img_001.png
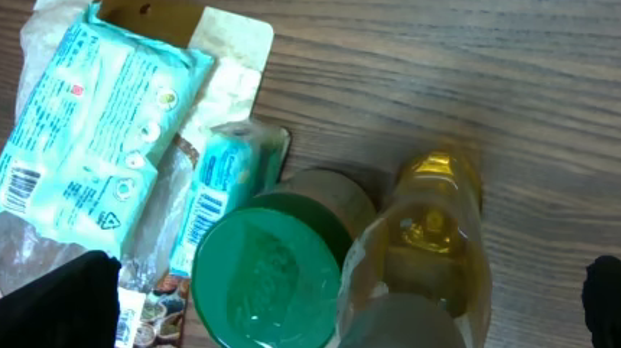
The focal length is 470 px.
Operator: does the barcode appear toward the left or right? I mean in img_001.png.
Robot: left
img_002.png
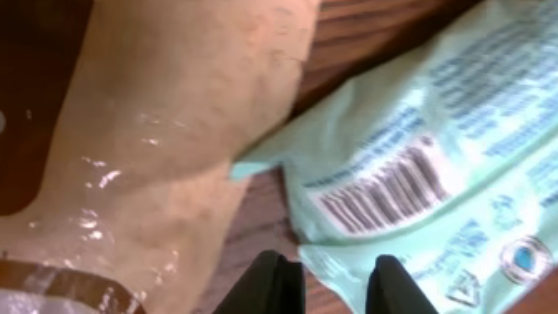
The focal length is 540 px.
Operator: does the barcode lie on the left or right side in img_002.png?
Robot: right
